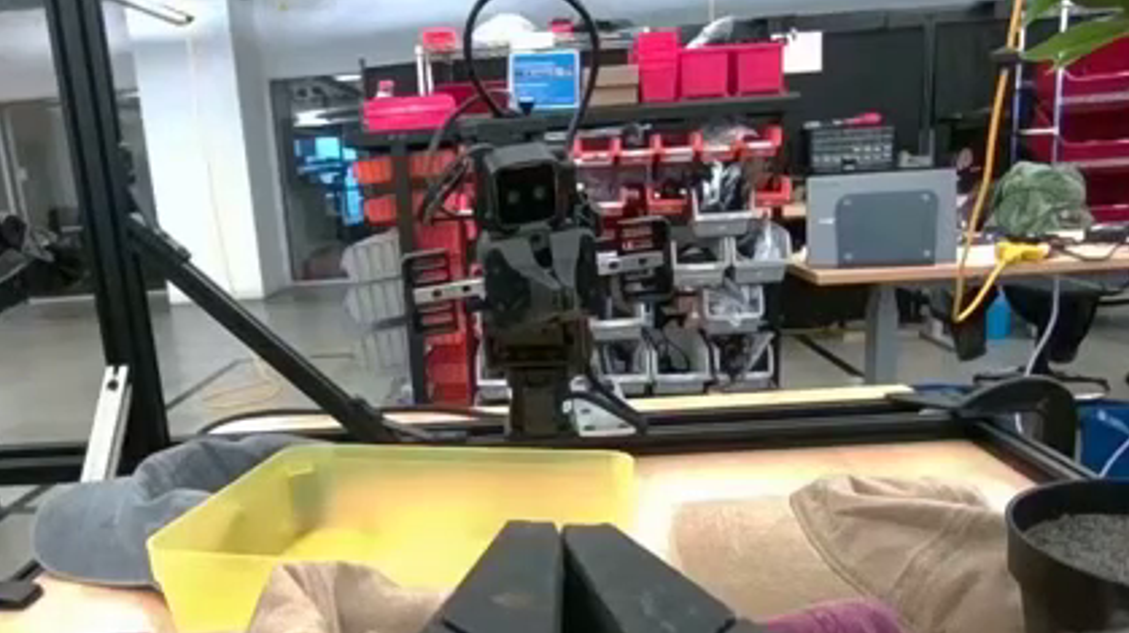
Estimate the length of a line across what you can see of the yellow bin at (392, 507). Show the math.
Actual size: about 30.2 cm
Edge pixels: (151, 560), (632, 466)
Size in the image = sqrt((632 - 151)^2 + (560 - 466)^2) = 490 px
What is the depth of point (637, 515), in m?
0.640
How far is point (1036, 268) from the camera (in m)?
2.173
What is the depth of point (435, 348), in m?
2.756
